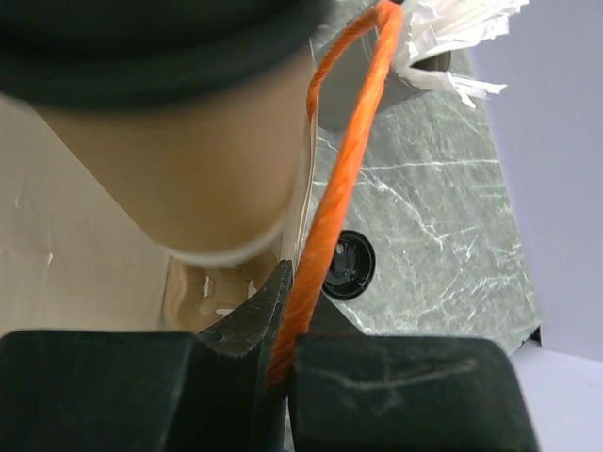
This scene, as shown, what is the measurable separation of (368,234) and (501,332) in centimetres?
33.9

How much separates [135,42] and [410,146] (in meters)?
0.536

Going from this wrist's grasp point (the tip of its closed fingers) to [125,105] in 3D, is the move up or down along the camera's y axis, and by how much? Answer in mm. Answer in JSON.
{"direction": "up", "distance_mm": 41}

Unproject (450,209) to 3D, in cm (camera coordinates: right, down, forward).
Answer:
(23.0, -2.3, 59.9)

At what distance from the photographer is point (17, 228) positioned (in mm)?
326

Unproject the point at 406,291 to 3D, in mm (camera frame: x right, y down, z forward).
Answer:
(144, 100, 547)

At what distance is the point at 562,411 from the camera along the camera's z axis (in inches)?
22.19

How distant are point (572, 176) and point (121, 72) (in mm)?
681

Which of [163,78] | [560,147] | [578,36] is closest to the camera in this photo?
[163,78]

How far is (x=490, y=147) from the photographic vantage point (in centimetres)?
65.4

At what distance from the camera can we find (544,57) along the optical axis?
1.808 feet

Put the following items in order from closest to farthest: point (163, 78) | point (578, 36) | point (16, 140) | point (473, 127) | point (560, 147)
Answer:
point (163, 78), point (16, 140), point (578, 36), point (560, 147), point (473, 127)

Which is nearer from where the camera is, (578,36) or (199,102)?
(199,102)

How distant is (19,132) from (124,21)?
0.351 m

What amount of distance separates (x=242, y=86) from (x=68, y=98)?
0.033 m

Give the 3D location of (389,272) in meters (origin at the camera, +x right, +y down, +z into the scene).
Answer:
(0.116, 0.070, 0.533)

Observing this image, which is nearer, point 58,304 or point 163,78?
point 163,78

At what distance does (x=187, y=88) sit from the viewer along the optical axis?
0.070 metres

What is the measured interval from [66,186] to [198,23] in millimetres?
343

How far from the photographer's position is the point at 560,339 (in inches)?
26.99

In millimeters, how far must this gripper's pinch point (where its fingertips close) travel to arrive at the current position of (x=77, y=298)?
292

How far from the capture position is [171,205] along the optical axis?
11.0 centimetres

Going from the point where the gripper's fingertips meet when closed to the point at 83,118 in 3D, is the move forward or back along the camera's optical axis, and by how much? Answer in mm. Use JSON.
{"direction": "back", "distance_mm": 74}

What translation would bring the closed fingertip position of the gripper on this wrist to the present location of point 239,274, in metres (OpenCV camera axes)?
(-0.061, 0.030, 0.209)

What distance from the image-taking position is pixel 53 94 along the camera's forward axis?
0.069 meters

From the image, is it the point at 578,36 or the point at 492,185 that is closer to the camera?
the point at 578,36

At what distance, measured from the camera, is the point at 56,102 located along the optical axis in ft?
0.232
